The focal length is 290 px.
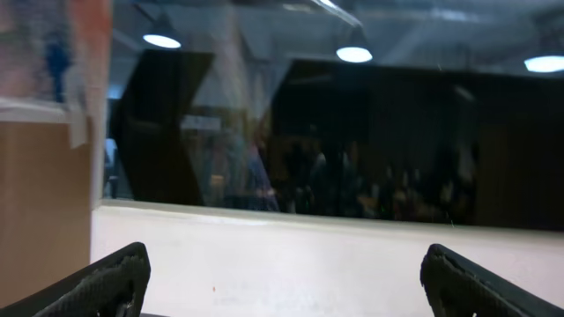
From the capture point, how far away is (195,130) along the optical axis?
31.04 inches

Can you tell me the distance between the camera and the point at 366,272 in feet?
2.478

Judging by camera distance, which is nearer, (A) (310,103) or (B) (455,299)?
(B) (455,299)

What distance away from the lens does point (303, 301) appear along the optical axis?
30.07 inches

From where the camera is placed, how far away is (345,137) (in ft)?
2.547

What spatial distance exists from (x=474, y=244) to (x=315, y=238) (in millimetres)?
418

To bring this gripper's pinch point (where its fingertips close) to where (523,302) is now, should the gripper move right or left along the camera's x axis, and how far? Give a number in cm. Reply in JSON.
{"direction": "right", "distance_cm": 5.1}

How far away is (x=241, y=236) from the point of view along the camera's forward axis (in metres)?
0.763

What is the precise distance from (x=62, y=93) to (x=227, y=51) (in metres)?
0.404

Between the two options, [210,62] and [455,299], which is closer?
[455,299]

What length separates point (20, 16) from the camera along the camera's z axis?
1.794ft

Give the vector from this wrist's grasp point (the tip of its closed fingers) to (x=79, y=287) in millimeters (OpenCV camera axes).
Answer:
(-48, -3, -27)

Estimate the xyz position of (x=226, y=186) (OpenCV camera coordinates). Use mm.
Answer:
(-157, 75, 790)

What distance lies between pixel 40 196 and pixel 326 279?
695 mm

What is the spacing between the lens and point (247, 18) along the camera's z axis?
30.44 inches

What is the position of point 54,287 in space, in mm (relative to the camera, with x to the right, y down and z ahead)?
(-53, 30, 65)

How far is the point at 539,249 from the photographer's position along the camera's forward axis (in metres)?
0.740

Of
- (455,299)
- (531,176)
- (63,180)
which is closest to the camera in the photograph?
(455,299)

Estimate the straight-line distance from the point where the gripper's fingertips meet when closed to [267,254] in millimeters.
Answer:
704

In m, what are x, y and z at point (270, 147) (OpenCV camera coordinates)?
(-0.038, -0.032, 0.783)

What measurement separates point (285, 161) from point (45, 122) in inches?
21.68

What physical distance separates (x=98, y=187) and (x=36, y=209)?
0.585 feet

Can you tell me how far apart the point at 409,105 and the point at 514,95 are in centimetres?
28.3

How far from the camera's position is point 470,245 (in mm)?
747

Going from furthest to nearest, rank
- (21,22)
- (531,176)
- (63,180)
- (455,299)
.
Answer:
(531,176)
(63,180)
(21,22)
(455,299)

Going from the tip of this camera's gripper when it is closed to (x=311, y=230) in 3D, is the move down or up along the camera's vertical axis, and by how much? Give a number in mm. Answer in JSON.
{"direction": "down", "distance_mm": 154}

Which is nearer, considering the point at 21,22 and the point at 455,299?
the point at 455,299
